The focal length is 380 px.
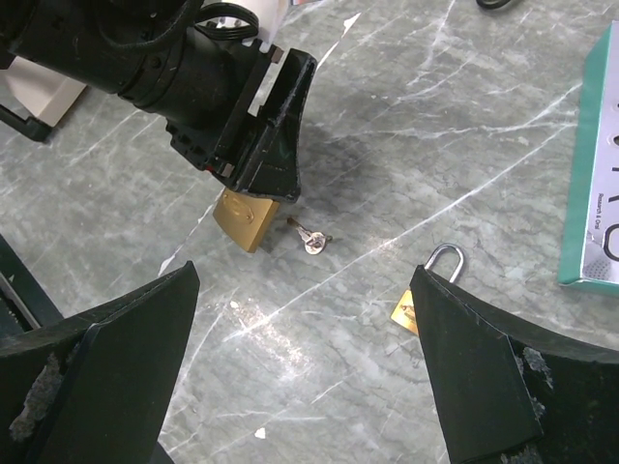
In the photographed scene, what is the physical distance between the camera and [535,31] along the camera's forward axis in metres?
0.32

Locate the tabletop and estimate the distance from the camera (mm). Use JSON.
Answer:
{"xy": [407, 145], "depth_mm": 328}

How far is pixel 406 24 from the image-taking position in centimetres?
35.7

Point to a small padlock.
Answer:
(407, 311)

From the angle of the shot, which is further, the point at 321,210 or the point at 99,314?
the point at 321,210

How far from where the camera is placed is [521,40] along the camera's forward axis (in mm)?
321

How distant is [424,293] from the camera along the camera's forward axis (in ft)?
0.43

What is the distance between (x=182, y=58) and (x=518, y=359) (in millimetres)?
217

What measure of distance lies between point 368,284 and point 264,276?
93 millimetres

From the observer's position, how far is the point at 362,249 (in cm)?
31.8

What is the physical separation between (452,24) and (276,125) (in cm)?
21.4

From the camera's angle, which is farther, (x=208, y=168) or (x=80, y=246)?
(x=80, y=246)

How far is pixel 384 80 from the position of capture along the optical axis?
350mm

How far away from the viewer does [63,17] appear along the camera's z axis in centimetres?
16.6

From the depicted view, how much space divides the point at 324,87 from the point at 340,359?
9.82 inches

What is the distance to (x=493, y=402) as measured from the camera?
0.259 ft

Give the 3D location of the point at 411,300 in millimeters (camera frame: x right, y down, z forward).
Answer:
(71, 53, 286)

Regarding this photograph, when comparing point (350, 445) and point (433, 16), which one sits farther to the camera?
point (433, 16)

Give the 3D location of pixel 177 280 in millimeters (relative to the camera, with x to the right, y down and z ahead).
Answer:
(-48, 18, 131)
